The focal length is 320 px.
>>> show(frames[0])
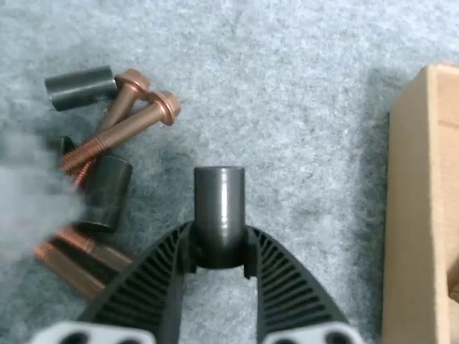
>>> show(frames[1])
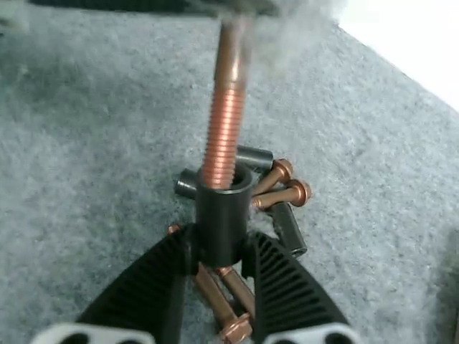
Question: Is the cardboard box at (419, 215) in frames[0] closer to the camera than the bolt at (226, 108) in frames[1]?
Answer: nope

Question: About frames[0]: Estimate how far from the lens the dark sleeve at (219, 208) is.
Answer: approx. 11.4 cm

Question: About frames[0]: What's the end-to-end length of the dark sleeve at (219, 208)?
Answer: approx. 3.6 cm

